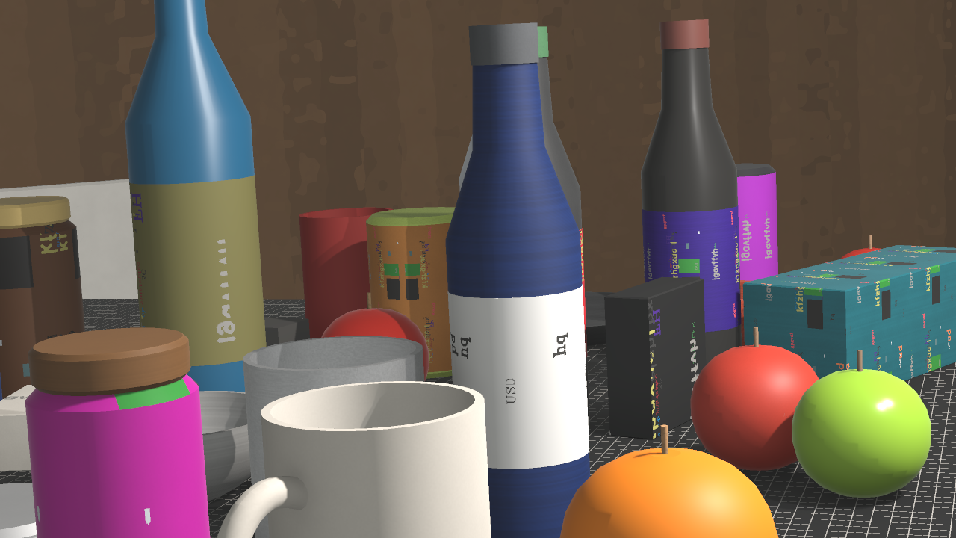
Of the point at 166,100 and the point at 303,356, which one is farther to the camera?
the point at 166,100

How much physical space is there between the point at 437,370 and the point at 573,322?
15.83 inches

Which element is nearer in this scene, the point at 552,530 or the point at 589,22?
the point at 552,530

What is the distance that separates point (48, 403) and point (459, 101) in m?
3.587

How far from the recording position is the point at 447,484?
51.1 cm

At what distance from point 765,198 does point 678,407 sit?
318mm

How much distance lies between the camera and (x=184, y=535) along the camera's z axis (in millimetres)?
605

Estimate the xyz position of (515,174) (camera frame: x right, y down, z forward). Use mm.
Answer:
(16, -41, 703)

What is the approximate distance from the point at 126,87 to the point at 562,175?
3.048 metres

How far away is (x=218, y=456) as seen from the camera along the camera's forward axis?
801mm

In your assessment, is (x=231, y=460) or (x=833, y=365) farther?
(x=833, y=365)

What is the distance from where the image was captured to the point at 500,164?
70.5 cm

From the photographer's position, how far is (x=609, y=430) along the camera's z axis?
0.925 meters

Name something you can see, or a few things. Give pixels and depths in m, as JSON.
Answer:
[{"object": "bottle", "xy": [692, 187], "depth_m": 1.000}]

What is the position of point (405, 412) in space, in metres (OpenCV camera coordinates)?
(-0.025, 0.050, 0.568)

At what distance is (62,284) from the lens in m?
1.069

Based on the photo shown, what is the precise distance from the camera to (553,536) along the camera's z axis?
717mm

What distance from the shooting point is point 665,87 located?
1.015 meters
